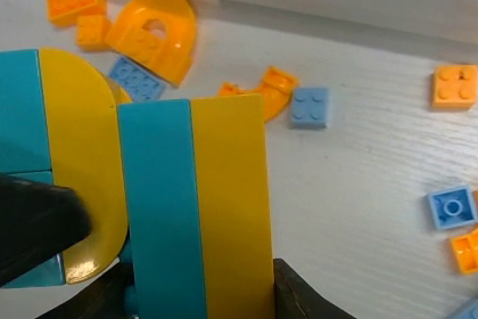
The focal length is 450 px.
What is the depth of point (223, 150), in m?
0.117
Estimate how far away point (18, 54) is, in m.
0.115
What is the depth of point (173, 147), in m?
0.117
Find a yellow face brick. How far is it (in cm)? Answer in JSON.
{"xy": [455, 82], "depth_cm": 18.5}
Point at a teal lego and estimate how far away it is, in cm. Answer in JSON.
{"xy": [166, 299], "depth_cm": 12.3}
